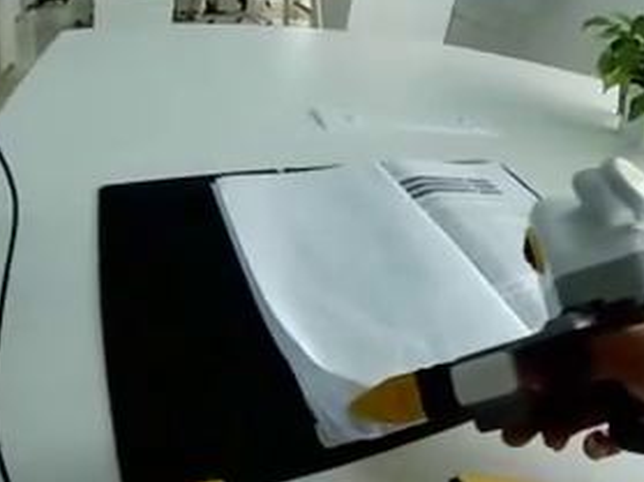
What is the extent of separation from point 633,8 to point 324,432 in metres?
3.026

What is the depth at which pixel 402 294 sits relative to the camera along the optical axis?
1.221 feet

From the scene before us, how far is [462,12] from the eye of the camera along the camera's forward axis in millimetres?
3466

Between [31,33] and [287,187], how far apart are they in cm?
419.8

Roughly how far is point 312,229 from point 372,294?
0.090 meters

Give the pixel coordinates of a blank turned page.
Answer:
[370,266]

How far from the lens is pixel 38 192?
1.379 ft

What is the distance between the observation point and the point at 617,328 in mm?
197

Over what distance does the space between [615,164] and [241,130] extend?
0.450 meters

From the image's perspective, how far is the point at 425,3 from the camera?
2911mm

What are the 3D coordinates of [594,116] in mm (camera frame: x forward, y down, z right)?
(988, -300, 635)

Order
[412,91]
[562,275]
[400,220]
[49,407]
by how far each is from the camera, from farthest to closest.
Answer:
[412,91]
[400,220]
[49,407]
[562,275]

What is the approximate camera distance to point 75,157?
0.480m

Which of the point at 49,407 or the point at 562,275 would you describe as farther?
the point at 49,407

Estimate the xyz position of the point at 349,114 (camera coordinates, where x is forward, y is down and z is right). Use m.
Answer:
(0.677, -0.181, 0.039)

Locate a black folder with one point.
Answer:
[174,344]

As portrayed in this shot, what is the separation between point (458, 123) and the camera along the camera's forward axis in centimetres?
73.0

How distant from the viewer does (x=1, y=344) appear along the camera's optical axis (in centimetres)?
27.6

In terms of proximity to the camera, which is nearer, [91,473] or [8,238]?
[91,473]
